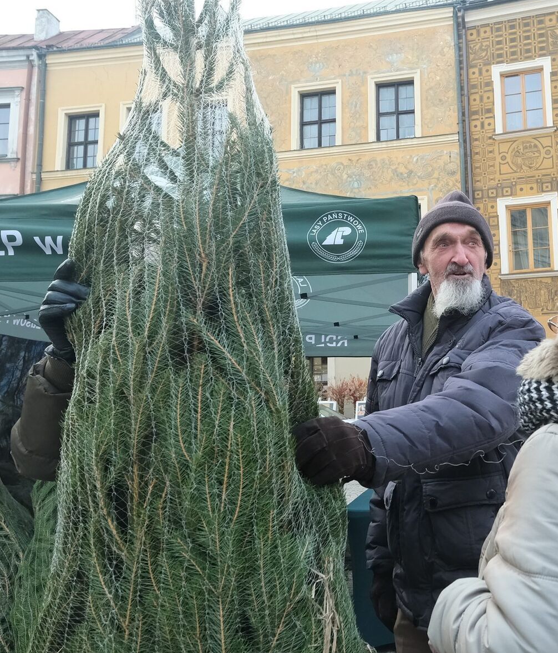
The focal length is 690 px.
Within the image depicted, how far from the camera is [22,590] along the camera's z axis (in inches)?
80.1

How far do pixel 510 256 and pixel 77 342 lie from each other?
47.9 ft

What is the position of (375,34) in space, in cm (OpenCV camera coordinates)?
(226, -690, 1640)

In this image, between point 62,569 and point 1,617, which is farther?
point 1,617

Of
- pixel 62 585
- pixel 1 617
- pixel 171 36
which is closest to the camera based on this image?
pixel 62 585

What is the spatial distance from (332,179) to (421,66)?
127 inches

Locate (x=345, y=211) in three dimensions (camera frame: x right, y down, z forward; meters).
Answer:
(0.31, -0.53, 3.20)

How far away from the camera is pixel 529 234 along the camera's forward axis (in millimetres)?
15127

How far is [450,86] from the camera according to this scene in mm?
15912

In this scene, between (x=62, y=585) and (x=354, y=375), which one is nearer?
(x=62, y=585)

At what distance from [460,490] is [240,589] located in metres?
0.81

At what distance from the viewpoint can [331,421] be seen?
1408 mm

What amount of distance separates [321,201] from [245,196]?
6.97 ft

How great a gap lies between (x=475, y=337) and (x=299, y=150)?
15.1 meters

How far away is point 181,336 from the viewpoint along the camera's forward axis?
137 cm

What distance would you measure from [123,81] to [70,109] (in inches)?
61.6

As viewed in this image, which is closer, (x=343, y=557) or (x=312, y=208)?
(x=343, y=557)

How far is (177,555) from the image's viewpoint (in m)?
1.23

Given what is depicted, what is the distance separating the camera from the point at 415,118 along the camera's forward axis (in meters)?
16.0

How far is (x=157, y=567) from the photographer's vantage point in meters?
1.24

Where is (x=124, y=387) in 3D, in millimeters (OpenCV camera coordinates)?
(-299, 119, 1319)

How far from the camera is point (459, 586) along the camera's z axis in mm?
1180

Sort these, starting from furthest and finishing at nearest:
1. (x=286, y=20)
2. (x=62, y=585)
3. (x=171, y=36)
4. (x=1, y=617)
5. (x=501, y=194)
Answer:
(x=286, y=20)
(x=501, y=194)
(x=1, y=617)
(x=171, y=36)
(x=62, y=585)
